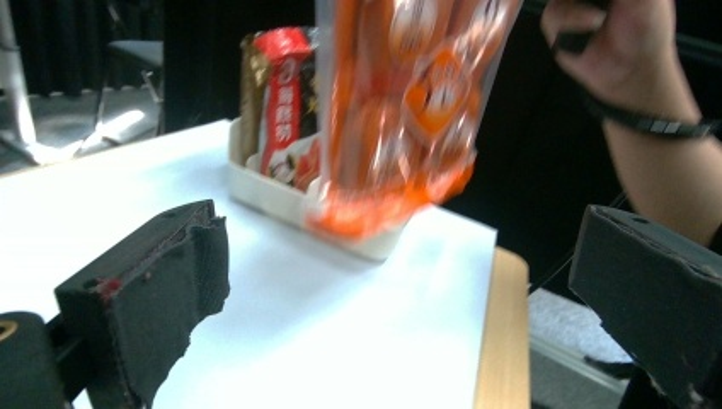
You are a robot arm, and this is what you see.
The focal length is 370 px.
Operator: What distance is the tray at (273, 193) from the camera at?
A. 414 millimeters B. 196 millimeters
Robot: A
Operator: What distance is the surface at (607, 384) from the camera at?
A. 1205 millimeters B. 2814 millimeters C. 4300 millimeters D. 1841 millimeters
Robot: A
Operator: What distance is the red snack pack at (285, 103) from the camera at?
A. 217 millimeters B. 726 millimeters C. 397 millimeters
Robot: C
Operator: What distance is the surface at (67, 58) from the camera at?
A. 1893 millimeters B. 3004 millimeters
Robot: A
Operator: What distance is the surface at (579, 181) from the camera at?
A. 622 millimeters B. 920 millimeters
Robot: B
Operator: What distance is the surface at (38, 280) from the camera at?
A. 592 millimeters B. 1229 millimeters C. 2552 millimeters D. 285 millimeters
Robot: D
